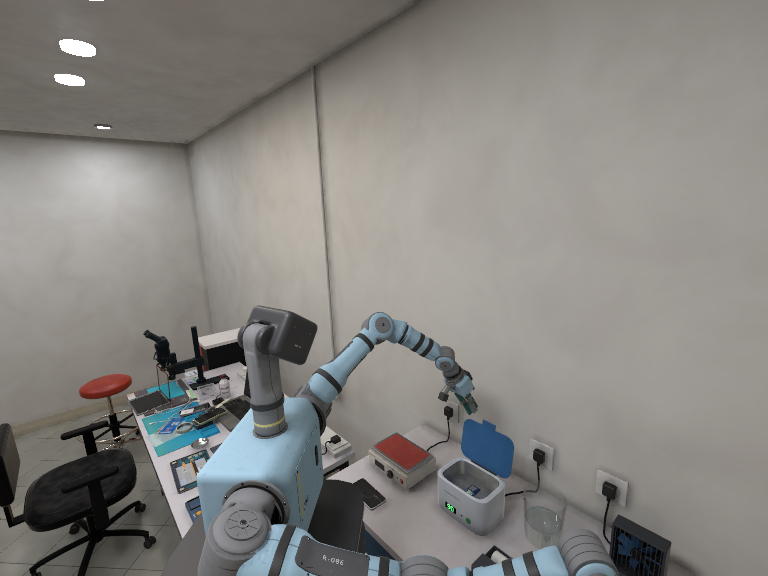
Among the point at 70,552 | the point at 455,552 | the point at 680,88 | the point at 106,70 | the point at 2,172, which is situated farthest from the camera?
the point at 2,172

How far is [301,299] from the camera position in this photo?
2.494 metres

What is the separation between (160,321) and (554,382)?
157.51 inches

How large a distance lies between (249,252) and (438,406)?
2.115 meters

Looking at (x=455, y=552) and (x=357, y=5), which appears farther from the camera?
(x=357, y=5)

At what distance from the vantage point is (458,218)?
1405mm

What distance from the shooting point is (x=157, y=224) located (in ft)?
12.508

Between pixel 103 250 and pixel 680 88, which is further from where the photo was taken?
pixel 103 250

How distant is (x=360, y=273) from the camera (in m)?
1.938

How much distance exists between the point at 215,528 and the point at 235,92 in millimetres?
2471

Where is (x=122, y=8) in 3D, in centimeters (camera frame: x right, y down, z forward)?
(-94.8, -101.3, 135.0)

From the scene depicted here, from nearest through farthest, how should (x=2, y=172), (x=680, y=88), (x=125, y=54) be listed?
1. (x=680, y=88)
2. (x=125, y=54)
3. (x=2, y=172)

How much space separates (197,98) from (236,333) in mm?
1663

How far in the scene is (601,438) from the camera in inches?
44.63

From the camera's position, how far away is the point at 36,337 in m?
3.324

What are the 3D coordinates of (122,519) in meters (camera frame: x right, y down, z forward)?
(-1.651, 1.462, 2.352)

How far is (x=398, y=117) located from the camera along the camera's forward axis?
1.554m

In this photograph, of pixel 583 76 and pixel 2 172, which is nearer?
pixel 583 76

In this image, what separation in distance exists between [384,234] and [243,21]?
101.5 cm

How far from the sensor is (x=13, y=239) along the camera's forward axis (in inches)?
123.92

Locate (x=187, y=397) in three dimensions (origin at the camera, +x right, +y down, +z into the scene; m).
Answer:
(-1.213, 0.676, 2.299)

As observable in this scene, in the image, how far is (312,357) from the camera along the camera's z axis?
251.0 cm

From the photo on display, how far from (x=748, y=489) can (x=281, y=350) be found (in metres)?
1.139
